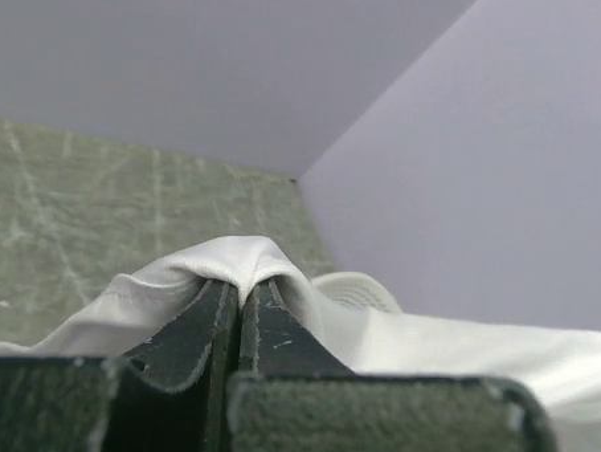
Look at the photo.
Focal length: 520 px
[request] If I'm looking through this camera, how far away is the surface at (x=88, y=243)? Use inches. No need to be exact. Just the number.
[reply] 26
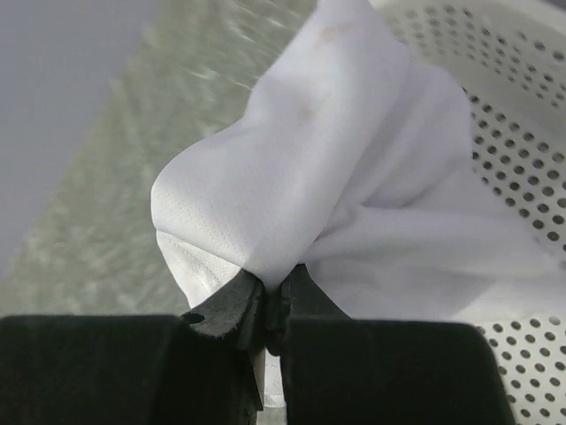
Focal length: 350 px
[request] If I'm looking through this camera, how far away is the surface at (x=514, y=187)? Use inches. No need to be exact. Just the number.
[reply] 10
